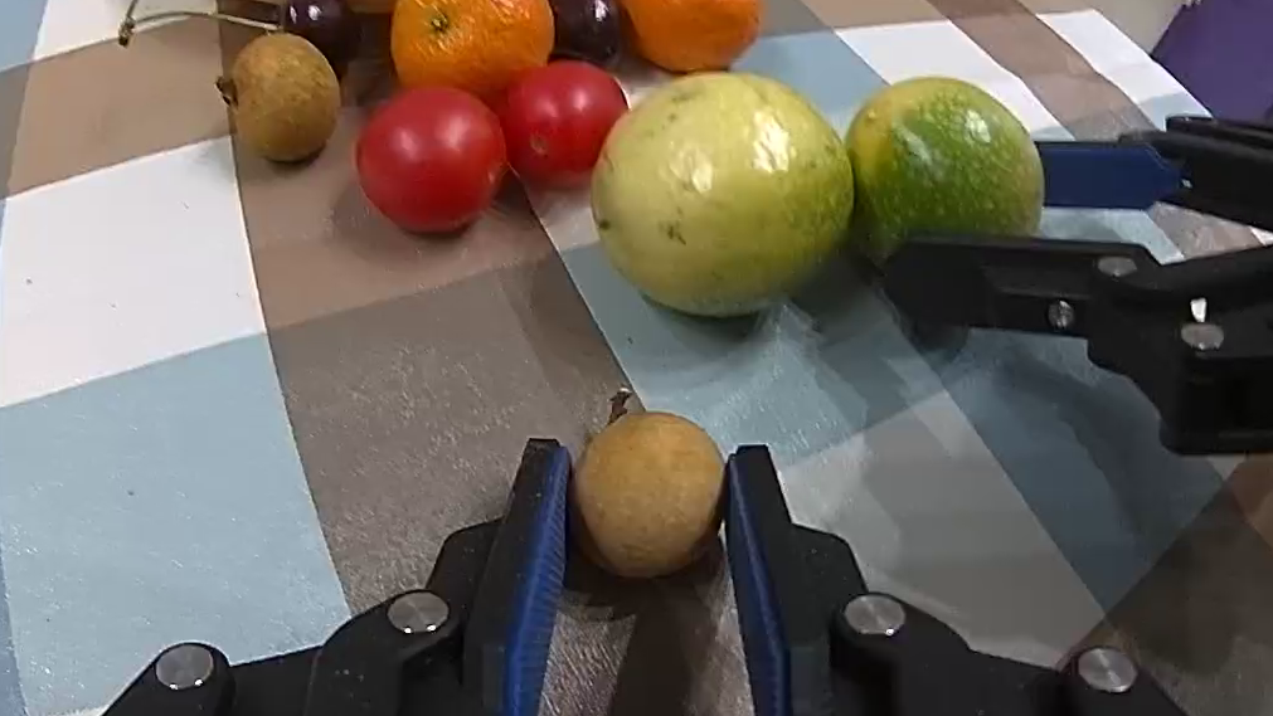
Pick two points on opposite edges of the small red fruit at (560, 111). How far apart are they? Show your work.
Physical span ~ 3.9 cm
Opposite edges: (523, 178), (588, 63)
Span in the image = sqrt((588 - 523)**2 + (178 - 63)**2) = 132 px
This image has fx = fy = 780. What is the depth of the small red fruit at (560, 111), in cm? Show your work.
Depth = focal length * physical span / span in the image = 780 * 3.9 / 132 = 23.0 cm
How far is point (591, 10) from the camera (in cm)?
25.5
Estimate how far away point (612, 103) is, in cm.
22.0
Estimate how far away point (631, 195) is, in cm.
17.8
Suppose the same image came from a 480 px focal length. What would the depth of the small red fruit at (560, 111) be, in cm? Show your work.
Depth = focal length * physical span / span in the image = 480 * 3.9 / 132 = 14.2 cm
